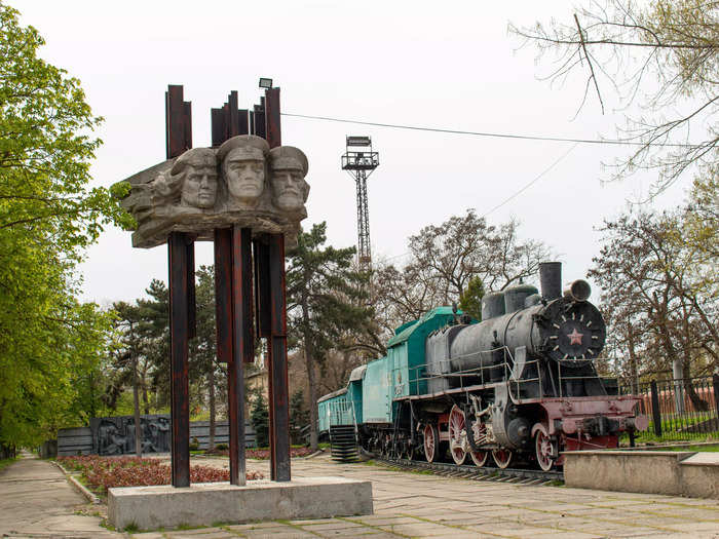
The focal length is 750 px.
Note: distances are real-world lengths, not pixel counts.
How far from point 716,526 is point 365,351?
1593 inches

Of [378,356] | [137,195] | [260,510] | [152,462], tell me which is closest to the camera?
[260,510]

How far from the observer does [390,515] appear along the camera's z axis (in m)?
8.90

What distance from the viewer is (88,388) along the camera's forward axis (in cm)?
4656

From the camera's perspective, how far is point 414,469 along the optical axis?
783 inches

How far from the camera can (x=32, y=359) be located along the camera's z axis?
1791 centimetres

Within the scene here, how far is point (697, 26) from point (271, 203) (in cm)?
521

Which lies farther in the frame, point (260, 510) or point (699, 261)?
point (699, 261)

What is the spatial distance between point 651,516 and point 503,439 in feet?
24.0

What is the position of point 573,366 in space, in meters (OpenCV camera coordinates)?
(4.36, 1.97, 15.34)

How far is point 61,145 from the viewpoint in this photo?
12.9 meters

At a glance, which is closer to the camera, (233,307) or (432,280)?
(233,307)

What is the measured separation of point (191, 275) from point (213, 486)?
103 inches

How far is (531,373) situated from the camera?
15.7m

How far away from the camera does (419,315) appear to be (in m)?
42.3

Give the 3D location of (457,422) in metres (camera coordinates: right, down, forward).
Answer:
(2.40, 3.74, 18.41)

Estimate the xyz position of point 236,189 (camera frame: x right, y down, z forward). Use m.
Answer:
(-1.48, -0.97, 9.11)

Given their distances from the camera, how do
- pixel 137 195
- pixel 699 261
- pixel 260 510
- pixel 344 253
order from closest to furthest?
pixel 260 510
pixel 137 195
pixel 699 261
pixel 344 253

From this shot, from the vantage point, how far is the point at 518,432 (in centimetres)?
1508

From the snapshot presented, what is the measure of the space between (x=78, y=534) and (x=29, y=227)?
26.0 feet

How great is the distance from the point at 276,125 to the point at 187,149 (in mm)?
1209

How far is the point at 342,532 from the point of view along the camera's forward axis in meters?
7.44

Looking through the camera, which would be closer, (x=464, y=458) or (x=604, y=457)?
(x=604, y=457)
